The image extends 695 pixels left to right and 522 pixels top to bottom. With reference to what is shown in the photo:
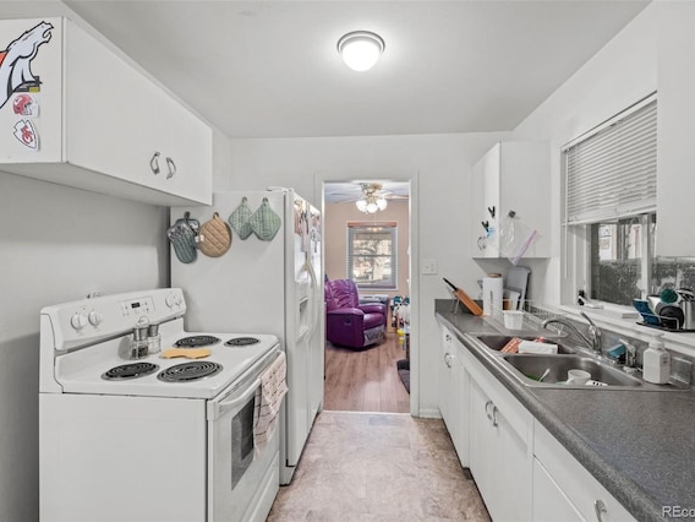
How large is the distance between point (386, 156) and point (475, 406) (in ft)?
6.57

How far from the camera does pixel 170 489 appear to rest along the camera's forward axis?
1218mm

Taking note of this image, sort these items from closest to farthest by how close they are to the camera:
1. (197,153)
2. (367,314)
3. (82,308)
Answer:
1. (82,308)
2. (197,153)
3. (367,314)

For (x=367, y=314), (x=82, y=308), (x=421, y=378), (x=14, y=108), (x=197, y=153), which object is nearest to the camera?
(x=14, y=108)

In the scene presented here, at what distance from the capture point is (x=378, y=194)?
17.8ft

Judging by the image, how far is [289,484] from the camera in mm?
2083

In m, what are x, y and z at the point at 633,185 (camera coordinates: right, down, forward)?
(1.26, -0.33, 1.59)

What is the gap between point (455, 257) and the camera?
2.95 m

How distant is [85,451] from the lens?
124cm

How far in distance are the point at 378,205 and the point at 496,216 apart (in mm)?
2933

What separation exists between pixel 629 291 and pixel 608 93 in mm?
938

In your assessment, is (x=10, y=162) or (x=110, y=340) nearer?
(x=10, y=162)

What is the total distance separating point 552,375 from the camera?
1666 mm

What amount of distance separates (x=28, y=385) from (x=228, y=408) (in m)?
0.76

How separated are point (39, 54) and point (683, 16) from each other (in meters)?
1.74

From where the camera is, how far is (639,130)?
1541 millimetres

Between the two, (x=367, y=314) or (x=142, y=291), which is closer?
(x=142, y=291)

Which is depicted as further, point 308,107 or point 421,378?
point 421,378

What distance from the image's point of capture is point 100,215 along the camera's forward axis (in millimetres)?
1684

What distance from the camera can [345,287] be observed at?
545 cm

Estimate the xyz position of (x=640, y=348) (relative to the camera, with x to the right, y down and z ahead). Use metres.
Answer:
(1.16, 0.35, 1.43)

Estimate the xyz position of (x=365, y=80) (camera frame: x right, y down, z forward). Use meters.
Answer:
(0.10, -1.03, 2.07)

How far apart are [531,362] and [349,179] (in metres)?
1.95
